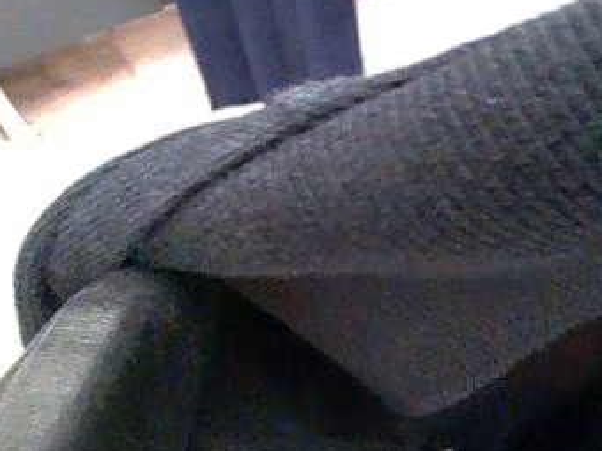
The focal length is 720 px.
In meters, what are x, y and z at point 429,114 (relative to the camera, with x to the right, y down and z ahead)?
(0.011, -0.010, 0.062)

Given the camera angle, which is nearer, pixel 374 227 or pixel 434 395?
pixel 374 227

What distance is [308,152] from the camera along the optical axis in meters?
0.069

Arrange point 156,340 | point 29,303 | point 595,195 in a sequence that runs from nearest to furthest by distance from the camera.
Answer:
point 595,195, point 156,340, point 29,303

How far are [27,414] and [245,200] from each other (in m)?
0.027

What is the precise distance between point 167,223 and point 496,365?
0.046 metres

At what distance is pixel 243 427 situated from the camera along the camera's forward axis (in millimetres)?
103

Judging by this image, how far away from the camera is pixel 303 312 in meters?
0.097

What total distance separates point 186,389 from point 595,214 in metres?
0.051

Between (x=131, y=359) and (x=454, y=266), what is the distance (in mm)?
33

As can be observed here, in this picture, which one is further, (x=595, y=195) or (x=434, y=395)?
(x=434, y=395)

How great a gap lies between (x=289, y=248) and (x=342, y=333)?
0.029 m

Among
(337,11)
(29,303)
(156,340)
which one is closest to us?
(156,340)

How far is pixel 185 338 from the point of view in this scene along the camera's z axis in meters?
0.084

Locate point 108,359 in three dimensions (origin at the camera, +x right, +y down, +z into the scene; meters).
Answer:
(-0.018, 0.013, 0.070)

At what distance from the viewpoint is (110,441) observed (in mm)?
67

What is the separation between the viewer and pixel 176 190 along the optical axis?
0.257 ft

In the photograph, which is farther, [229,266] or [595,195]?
[229,266]

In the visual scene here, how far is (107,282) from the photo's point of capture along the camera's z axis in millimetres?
84

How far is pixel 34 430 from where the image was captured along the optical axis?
0.204 feet

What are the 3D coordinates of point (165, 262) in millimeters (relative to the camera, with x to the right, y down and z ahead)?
(-15, 4, 84)

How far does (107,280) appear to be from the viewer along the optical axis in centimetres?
8.4
